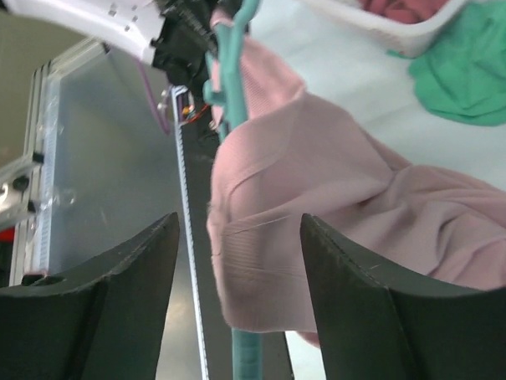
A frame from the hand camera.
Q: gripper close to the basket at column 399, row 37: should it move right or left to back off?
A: left
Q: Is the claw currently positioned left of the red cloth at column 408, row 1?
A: Yes.
